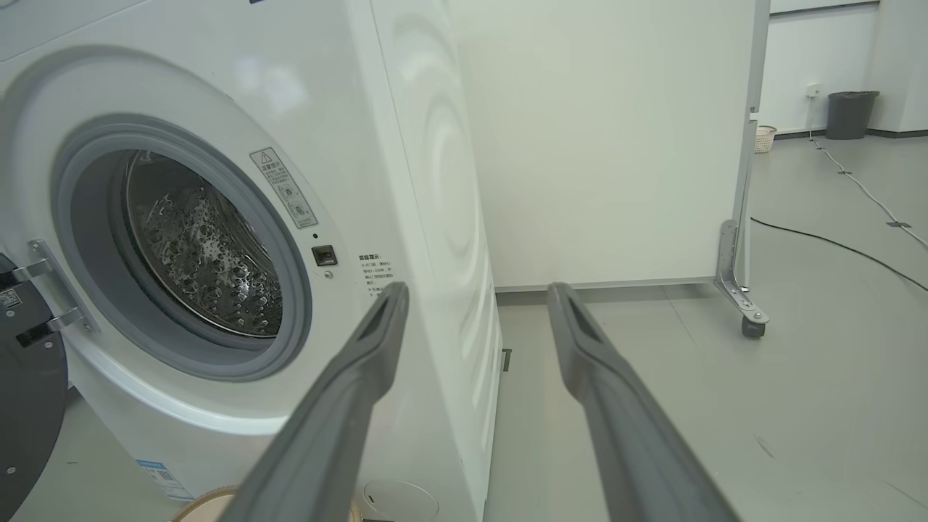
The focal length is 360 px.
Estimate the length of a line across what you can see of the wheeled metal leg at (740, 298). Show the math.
True size ~ 26.0 cm
Endpoints: (720, 237), (754, 337)
Size in the image = sqrt((754 - 720)**2 + (337 - 237)**2) = 106 px
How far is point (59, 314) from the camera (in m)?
0.451
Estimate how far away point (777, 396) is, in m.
0.670
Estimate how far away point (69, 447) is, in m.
0.873
